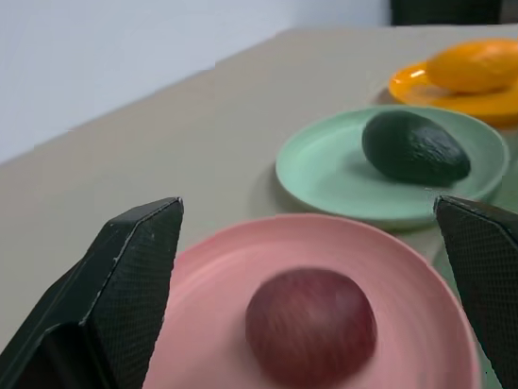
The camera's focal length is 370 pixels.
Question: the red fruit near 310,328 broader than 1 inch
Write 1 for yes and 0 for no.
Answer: 1

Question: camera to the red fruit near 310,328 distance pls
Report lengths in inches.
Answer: 6.5 inches.

